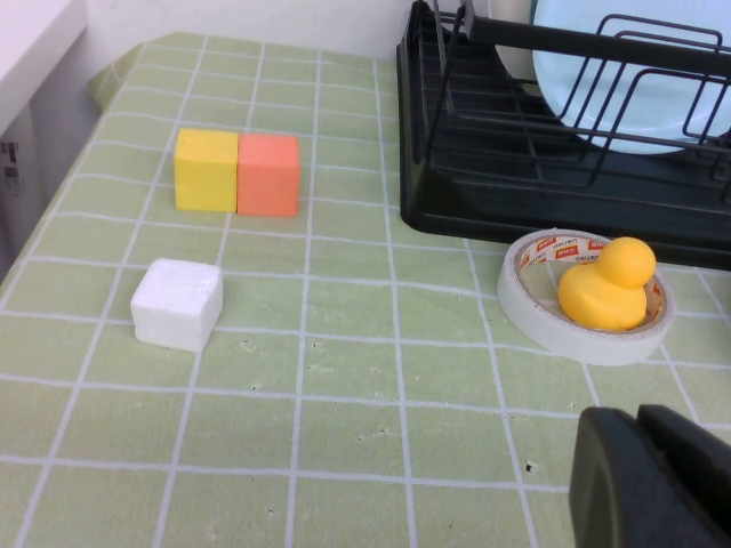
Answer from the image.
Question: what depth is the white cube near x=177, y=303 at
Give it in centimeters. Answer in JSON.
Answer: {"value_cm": 33.4}

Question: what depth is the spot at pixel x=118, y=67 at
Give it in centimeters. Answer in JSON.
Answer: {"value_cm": 64.7}

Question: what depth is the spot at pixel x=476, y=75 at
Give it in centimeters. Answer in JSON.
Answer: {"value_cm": 59.3}

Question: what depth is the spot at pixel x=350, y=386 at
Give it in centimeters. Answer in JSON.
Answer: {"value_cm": 34.3}

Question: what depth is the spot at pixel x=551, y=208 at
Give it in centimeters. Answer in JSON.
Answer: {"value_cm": 44.8}

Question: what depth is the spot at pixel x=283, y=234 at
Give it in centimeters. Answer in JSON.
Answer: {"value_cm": 43.3}

